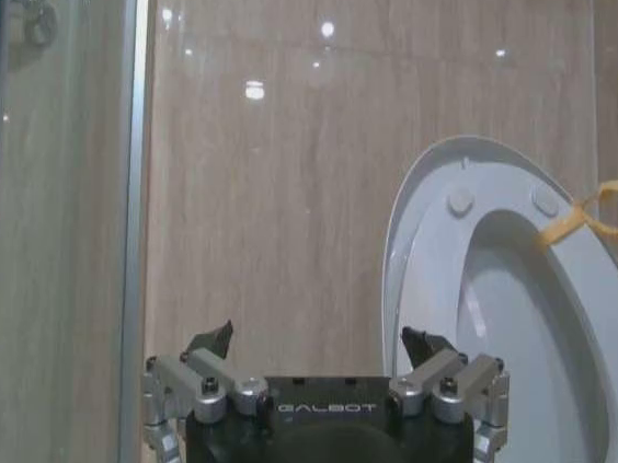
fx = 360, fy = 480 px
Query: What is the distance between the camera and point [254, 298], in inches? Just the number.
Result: 28.6
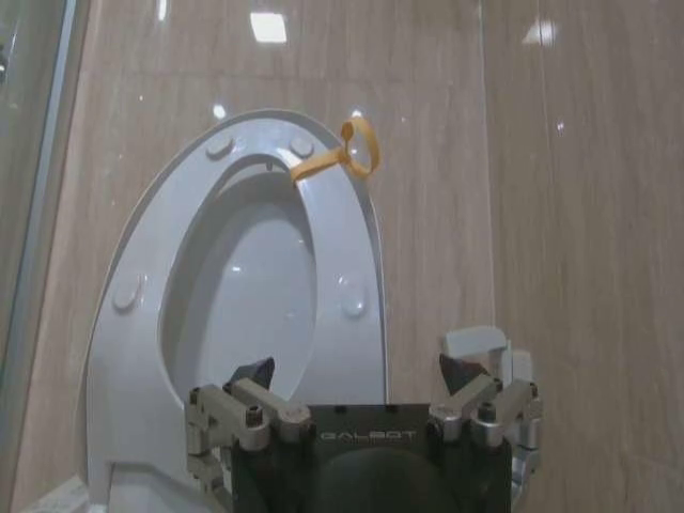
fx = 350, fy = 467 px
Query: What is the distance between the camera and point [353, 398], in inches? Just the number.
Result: 14.9
